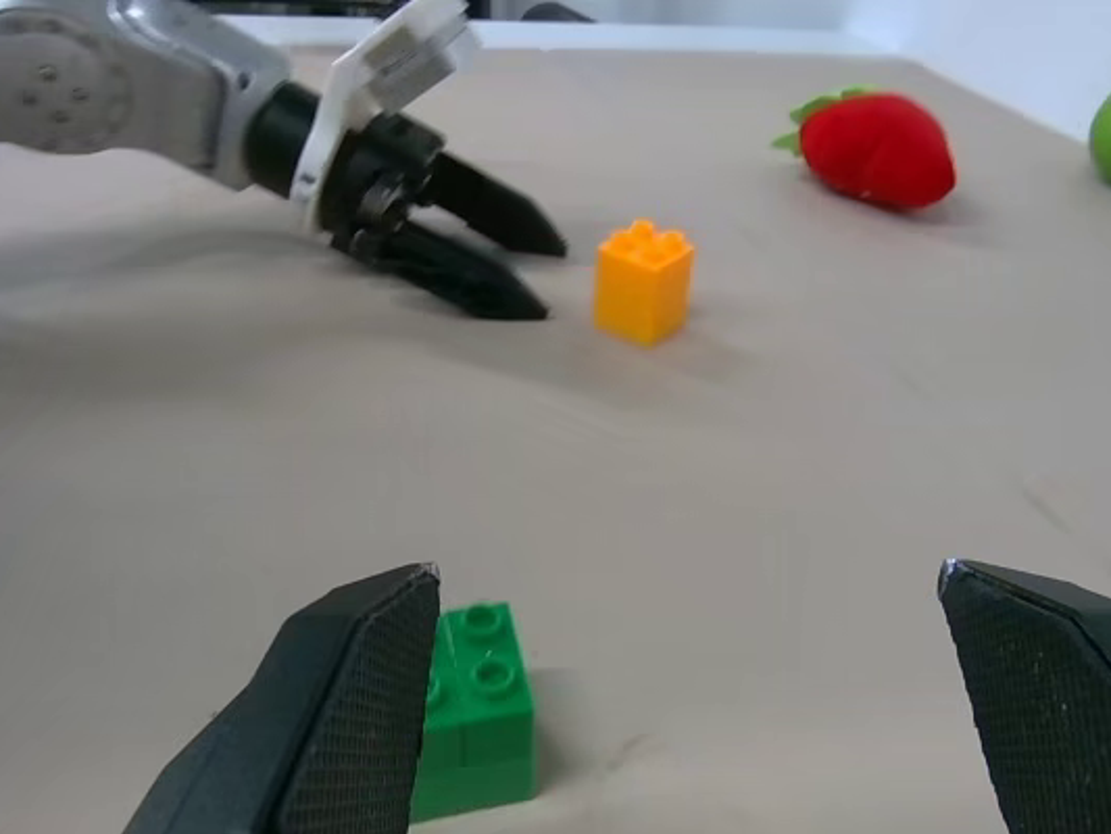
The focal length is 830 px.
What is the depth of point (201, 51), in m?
0.332
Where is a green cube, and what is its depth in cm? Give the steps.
Pixel: (478, 762)
Endpoints: (473, 605), (473, 807)
Size in the image = 807 - 605 = 202 px
Actual size ≈ 4.6 cm
Distance from the camera = focal length × actual size / size in the image = 830 × 4.6 / 202 = 18.9 cm
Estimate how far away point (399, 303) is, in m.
0.361
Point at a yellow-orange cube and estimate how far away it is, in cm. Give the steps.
Pixel: (645, 272)
Endpoints: (636, 342), (650, 222)
Size in the image = √((650 - 636)² + (342 - 222)²) = 121 px
Actual size ≈ 5.1 cm
Distance from the camera = focal length × actual size / size in the image = 830 × 5.1 / 121 = 35.0 cm
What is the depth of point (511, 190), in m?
0.405
